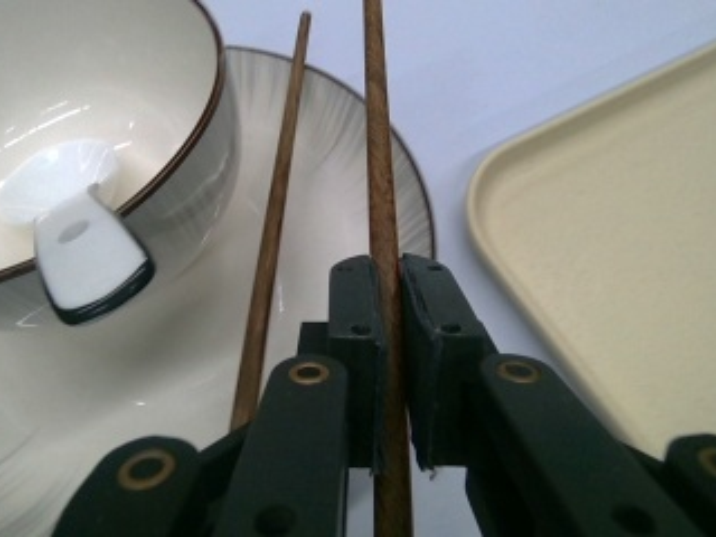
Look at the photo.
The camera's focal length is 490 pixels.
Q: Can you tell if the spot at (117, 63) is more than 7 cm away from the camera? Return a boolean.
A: True
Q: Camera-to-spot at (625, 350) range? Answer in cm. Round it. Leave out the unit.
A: 16
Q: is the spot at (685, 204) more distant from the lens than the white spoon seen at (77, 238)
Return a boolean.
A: True
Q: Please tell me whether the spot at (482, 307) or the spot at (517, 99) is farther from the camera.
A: spot at (517, 99)
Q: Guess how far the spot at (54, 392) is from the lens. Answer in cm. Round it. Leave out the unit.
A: 15
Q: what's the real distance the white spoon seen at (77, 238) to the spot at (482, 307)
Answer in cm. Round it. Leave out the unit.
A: 13
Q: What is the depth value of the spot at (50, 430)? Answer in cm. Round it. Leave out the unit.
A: 15
